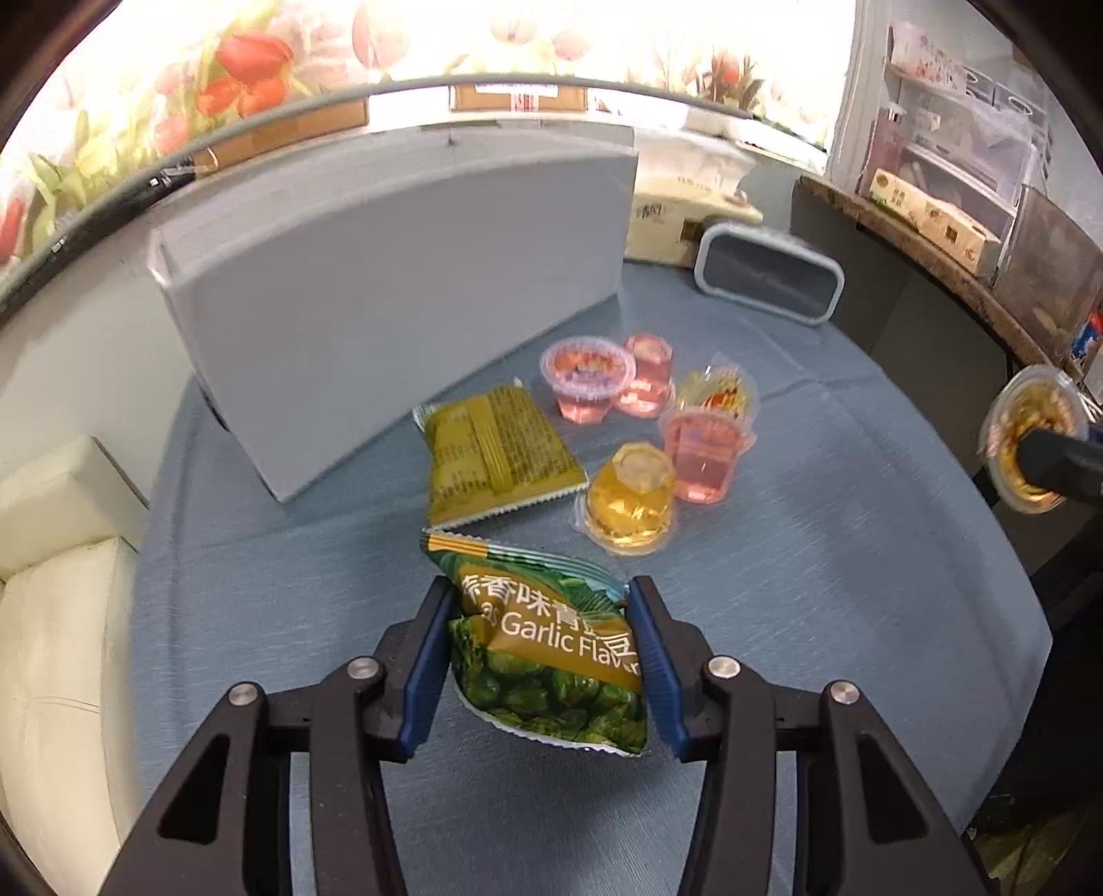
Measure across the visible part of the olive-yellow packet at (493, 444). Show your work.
Actual span ≈ 5.3 cm
Edge pixels: (481, 394), (510, 510)
Apparent span = sqrt((510 - 481)^2 + (510 - 394)^2) = 120 px
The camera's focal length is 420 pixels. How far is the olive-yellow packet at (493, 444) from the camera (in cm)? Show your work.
Depth = focal length * actual span / apparent span = 420 * 5.3 / 120 = 18.6 cm
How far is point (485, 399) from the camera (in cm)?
18.4
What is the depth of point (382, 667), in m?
0.08
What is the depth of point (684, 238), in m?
0.34
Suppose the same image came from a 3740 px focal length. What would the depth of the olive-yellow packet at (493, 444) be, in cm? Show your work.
Depth = focal length * actual span / apparent span = 3740 * 5.3 / 120 = 165.2 cm
